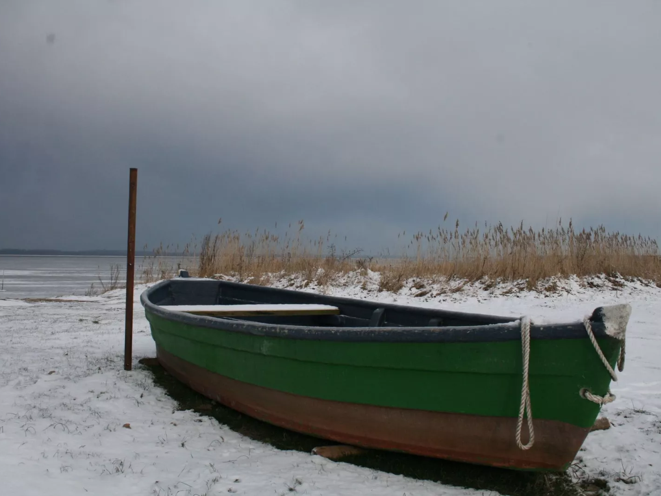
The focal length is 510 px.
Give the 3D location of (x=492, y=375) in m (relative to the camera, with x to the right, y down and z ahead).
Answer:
(0.87, 0.68, 2.72)

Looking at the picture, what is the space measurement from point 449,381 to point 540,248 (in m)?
8.48

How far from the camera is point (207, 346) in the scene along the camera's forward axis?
4.20 metres

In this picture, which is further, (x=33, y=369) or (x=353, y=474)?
(x=33, y=369)

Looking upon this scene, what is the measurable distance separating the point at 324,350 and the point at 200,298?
4.50 m

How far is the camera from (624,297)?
926 centimetres

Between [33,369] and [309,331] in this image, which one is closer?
[309,331]

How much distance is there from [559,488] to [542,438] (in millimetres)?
442

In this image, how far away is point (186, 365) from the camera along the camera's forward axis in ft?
15.4

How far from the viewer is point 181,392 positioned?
4740mm

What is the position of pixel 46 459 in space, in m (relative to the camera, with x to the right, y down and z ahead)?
(-1.64, 1.22, 2.91)

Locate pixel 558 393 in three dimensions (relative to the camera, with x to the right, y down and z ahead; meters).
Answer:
(1.19, 0.76, 2.65)

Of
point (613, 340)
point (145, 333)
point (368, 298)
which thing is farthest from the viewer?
point (368, 298)

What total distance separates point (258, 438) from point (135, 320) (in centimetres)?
619

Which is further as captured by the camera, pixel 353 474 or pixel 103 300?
pixel 103 300

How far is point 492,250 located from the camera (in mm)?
10584

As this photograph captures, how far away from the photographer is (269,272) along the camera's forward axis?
13.0 metres

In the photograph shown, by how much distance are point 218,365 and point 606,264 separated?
9395mm

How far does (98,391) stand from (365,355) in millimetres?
2646

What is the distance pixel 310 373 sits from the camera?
10.9ft

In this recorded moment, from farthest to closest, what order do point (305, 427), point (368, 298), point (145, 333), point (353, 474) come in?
point (368, 298) → point (145, 333) → point (305, 427) → point (353, 474)

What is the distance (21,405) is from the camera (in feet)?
12.6

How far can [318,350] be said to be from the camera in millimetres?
3230
